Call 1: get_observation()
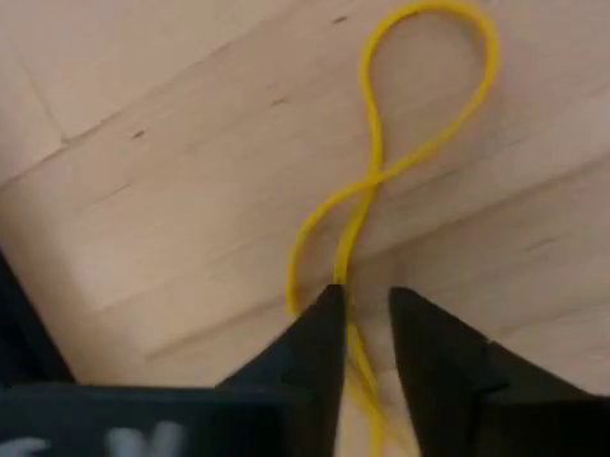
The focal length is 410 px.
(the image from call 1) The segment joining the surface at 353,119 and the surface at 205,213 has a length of 4.0 centimetres.
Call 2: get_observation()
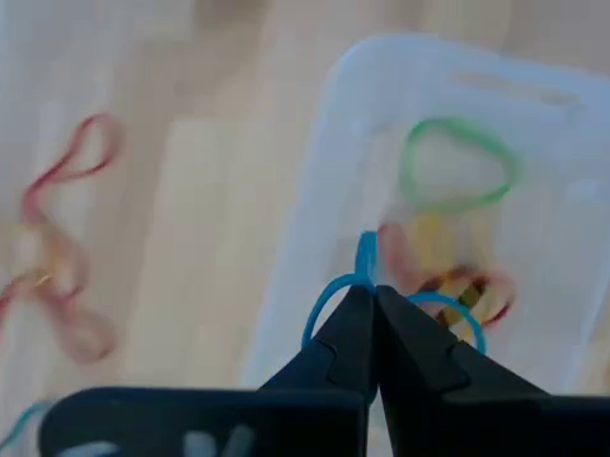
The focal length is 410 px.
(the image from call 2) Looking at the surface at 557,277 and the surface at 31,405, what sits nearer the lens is the surface at 557,277.
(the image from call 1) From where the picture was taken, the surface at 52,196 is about 10.6 centimetres away.
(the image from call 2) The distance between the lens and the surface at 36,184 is 28.8 centimetres.
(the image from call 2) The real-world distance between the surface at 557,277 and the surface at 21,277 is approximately 34.6 centimetres.
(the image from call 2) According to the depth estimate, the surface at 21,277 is 29.2 centimetres from the camera.
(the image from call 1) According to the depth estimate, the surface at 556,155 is 7.7 centimetres from the camera.
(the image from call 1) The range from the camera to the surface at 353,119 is 8.4 centimetres.
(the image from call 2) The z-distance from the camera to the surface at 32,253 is 29.0 centimetres.
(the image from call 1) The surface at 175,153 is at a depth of 9.5 centimetres.
